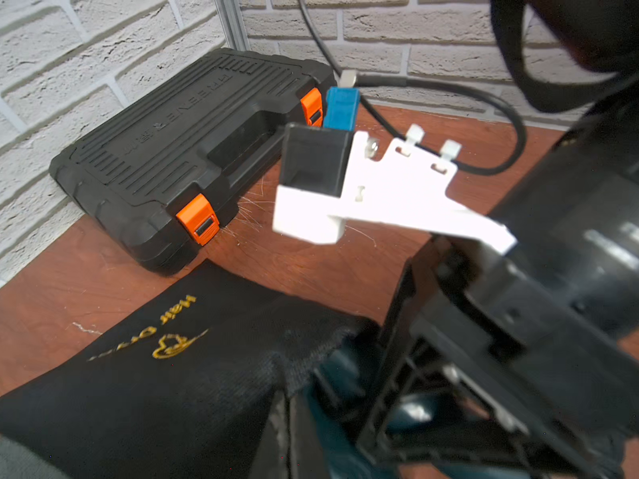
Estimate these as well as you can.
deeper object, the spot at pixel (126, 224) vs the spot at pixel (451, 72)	The spot at pixel (451, 72)
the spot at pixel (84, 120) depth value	0.40 metres
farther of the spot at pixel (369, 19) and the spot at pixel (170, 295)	The spot at pixel (369, 19)
